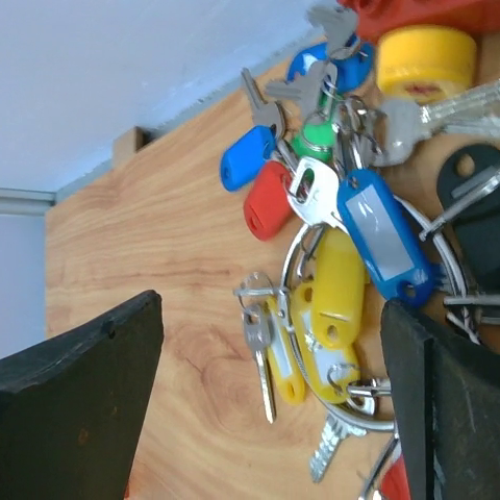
<question>Using top-left origin pixel coordinates, which of the black fob at x=498, y=228 or the yellow cylinder at x=425, y=60 has the maximum vertical coordinate?</question>
<answer>the black fob</answer>
<question>Seen from the camera, which direction should I sweep my arm to get from the keys at x=378, y=244 over to the black fob at x=498, y=228: left or right?</question>
<answer>right</answer>
<question>If a person described the black fob at x=498, y=228 as being to the left of the keys at x=378, y=244 here, did they make an error?</question>
<answer>yes</answer>
